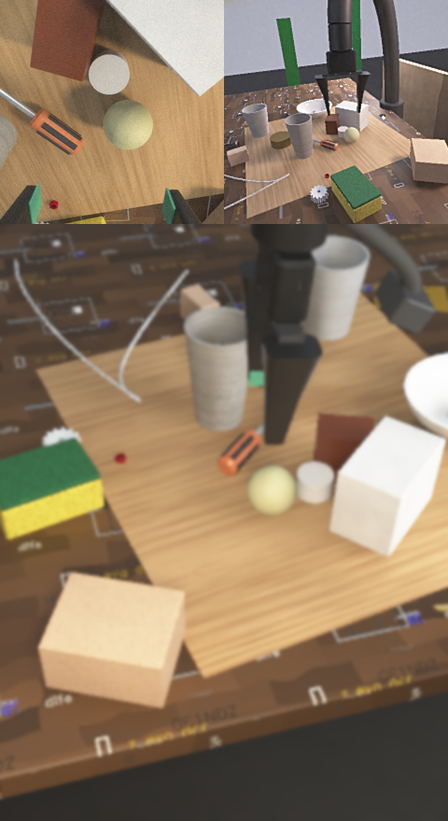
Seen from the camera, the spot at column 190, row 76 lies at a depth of 11.3cm.
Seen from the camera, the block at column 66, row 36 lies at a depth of 12.4cm.
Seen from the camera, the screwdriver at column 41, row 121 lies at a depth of 18.2cm.
